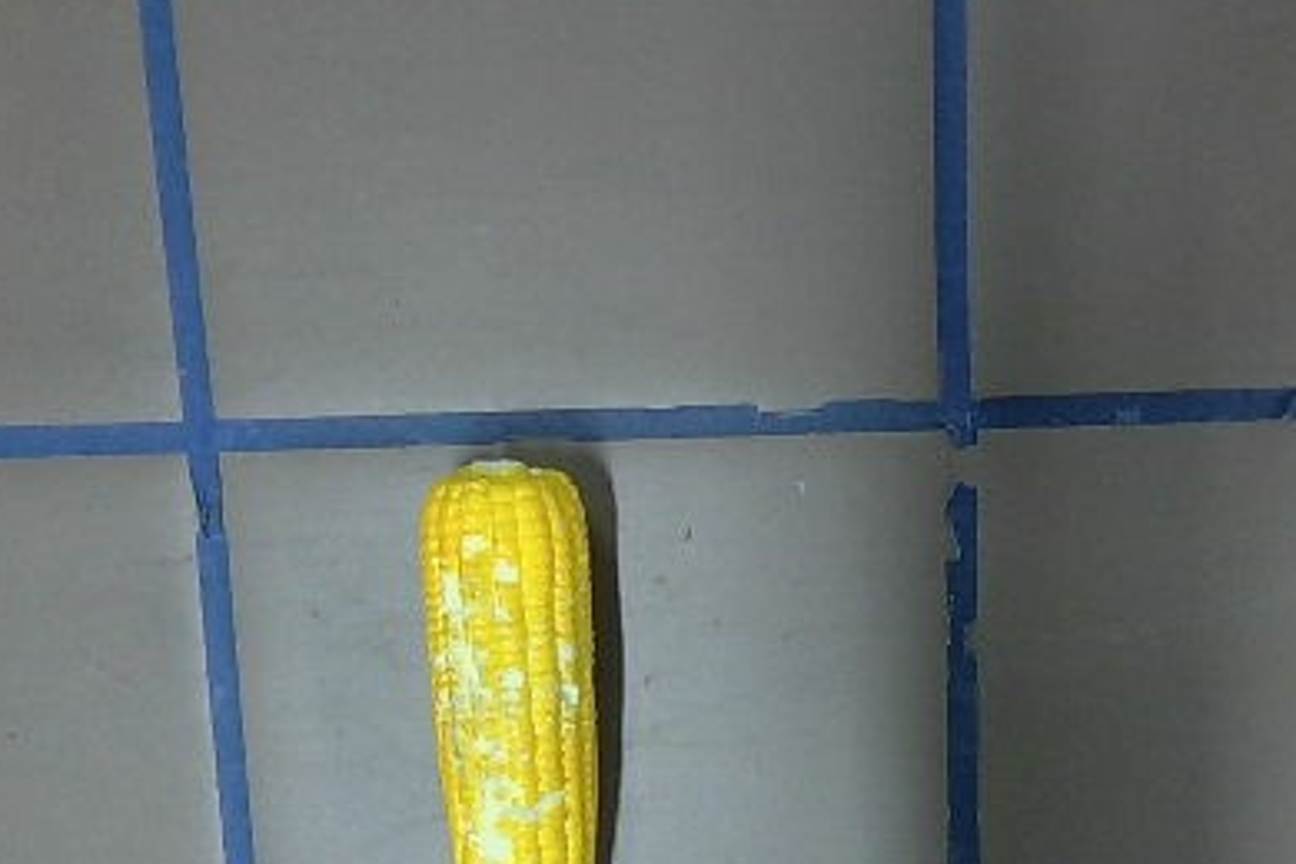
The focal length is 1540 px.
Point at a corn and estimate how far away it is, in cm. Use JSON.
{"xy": [503, 533], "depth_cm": 43.8}
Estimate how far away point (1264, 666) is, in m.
0.489
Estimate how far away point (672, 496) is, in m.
0.483
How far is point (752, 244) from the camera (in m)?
0.468
